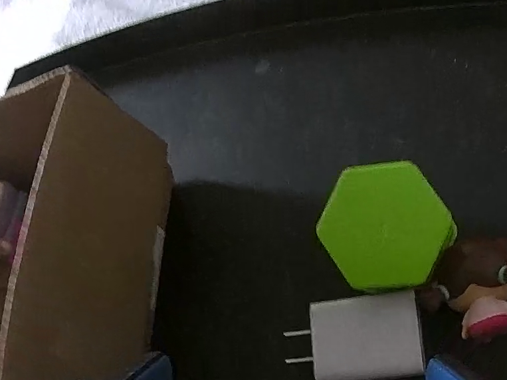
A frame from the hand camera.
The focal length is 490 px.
Taking the top-left corner as the origin, which would have the minimum y pixel coordinate, the green block seen at (385,227) or the white charger?
Answer:
the green block
Starting a slow downward pan at the top of the picture, which would a viewer see before the other: the white charger or the green block seen at (385,227)?
Answer:
the green block
